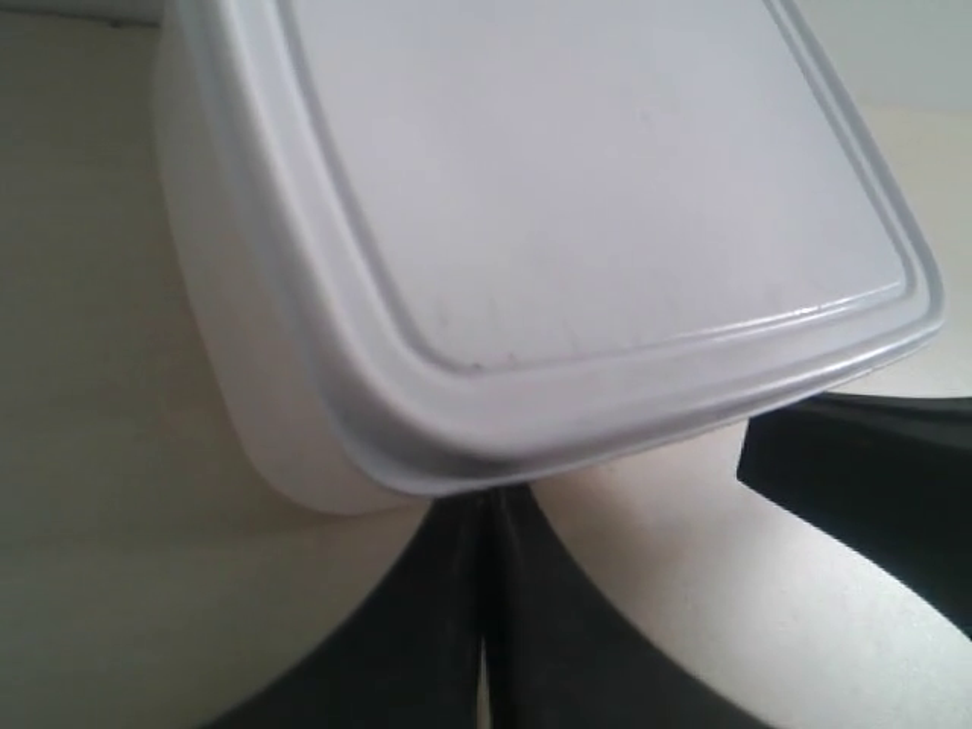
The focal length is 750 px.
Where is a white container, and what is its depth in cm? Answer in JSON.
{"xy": [504, 242], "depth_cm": 13.5}
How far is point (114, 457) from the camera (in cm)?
14.7
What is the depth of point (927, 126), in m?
0.43
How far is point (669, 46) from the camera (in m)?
0.19
